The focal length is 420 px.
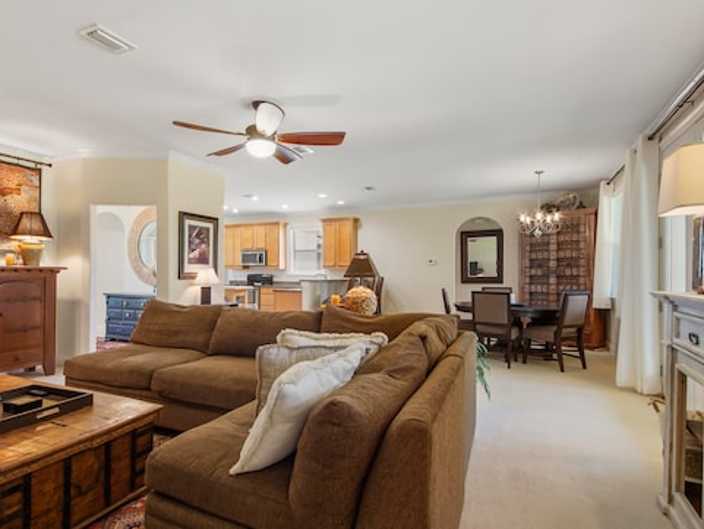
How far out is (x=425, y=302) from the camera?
7.94 metres

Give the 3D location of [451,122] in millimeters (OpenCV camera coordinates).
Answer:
(857, -1251, 3828)

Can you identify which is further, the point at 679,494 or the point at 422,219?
the point at 422,219

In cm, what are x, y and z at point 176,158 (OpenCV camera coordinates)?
(-199, -119, 458)

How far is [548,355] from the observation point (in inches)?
224

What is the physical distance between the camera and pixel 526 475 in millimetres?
2458

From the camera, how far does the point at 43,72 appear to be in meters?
2.66

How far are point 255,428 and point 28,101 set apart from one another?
341 centimetres

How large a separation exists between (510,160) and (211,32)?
3.86 metres

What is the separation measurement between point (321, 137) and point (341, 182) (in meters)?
3.09

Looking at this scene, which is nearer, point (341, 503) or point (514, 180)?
point (341, 503)

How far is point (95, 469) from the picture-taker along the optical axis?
1720 millimetres

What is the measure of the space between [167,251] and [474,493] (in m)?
3.74

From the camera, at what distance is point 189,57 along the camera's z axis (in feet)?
8.37

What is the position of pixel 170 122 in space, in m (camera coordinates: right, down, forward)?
(-1.62, -1.27, 3.61)

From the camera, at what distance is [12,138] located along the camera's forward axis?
156 inches

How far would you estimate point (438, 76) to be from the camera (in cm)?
295

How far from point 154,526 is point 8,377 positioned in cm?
180

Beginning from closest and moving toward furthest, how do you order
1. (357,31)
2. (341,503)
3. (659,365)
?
(341,503), (357,31), (659,365)

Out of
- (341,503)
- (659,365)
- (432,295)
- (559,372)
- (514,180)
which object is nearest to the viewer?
(341,503)

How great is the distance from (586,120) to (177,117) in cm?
354

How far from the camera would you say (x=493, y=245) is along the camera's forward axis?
7642mm

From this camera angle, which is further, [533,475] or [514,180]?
[514,180]
